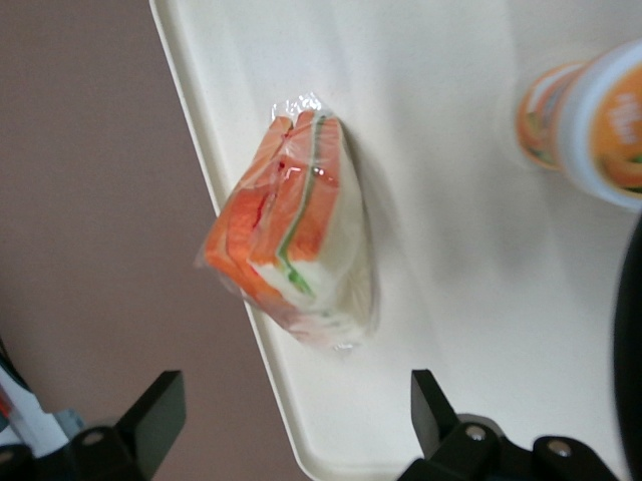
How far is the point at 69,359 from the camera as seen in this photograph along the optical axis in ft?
1.073

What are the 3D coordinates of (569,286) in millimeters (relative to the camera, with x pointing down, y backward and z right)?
(26, -221, 141)

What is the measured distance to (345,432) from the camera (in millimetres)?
292

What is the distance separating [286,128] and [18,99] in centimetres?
19.0

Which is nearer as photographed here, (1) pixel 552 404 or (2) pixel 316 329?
(2) pixel 316 329

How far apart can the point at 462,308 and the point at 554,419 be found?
0.330 ft

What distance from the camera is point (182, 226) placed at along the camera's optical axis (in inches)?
10.26

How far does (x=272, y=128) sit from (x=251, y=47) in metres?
0.045

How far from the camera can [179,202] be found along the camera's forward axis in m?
0.255

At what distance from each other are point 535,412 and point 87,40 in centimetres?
36.8

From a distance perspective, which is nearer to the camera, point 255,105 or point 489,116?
point 489,116

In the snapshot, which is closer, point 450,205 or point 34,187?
point 450,205

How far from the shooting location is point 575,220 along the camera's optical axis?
0.686ft

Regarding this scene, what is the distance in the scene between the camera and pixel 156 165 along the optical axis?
250 mm

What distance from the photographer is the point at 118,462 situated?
0.081 meters

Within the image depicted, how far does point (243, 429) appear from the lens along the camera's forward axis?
1.023 feet

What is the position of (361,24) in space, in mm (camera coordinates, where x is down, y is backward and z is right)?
(-112, -199, 19)

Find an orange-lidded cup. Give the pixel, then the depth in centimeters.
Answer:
(592,124), 12.2 centimeters
